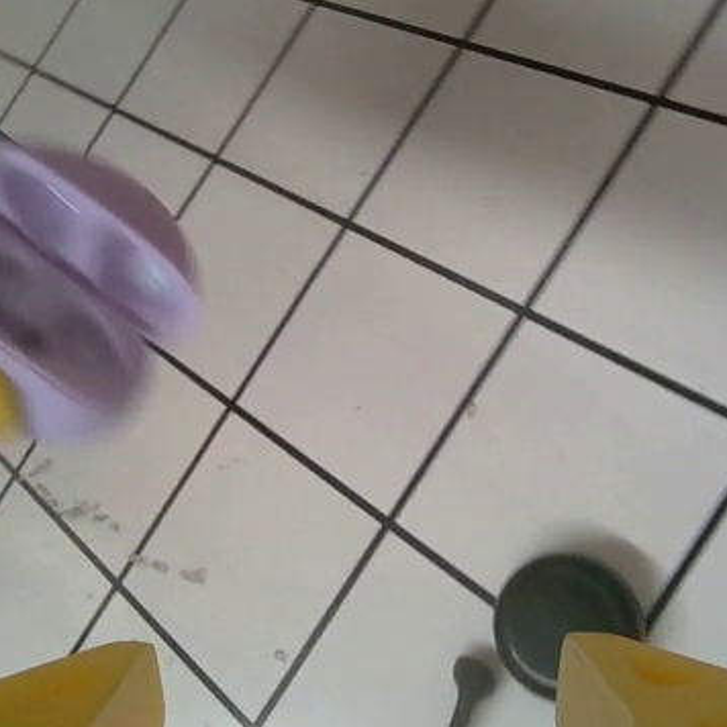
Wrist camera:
### How far ahead along the tool axis is the purple charging case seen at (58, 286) from the TCP? Reply in plain English.
That'd be 6.9cm.

### How far apart sideways are the gripper tips and the purple charging case, and in what direction? Reply in plain English.
Estimate: 5.3cm left.

### how far up or down should you move the gripper, in its own frame, to line up on the purple charging case? Reply in plain English.
You need 2.3cm up.

